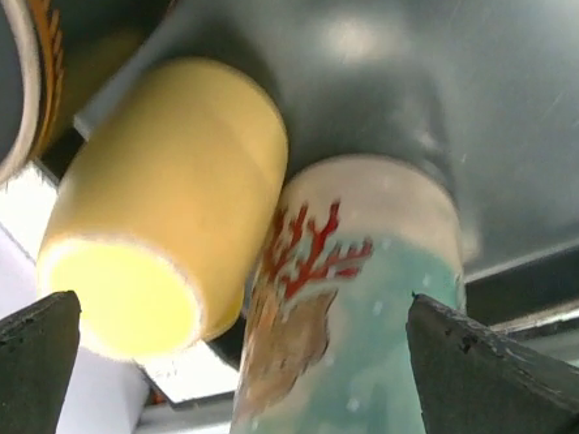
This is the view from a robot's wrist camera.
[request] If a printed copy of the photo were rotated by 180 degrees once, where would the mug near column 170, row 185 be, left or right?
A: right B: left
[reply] A
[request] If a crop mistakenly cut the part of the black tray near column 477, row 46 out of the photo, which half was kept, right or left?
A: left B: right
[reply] A
